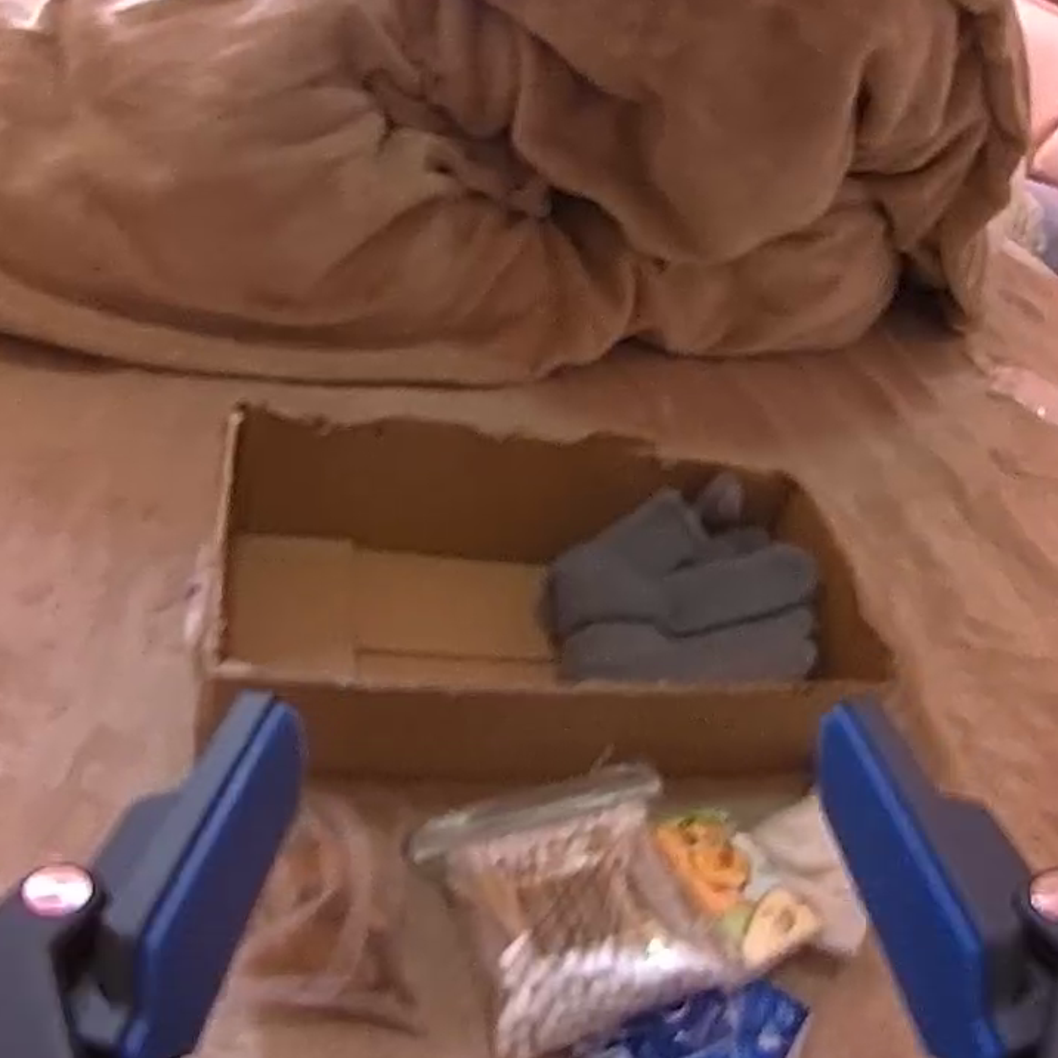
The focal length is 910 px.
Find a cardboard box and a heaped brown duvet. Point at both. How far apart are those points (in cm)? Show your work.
Cardboard box: pixel (381, 560), depth ≈ 38.1 cm
Heaped brown duvet: pixel (472, 93), depth ≈ 46.8 cm
Offset in the image plane ≈ 25.0 cm
Depth offset = 46.8 - 38.1 = 8.7 cm
Total distance = √(offset in the image plane² + depth offset²) = √(25.0² + 8.7²) = 26.5 cm
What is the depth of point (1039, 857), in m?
0.351
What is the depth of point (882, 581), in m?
0.478
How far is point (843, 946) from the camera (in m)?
0.280
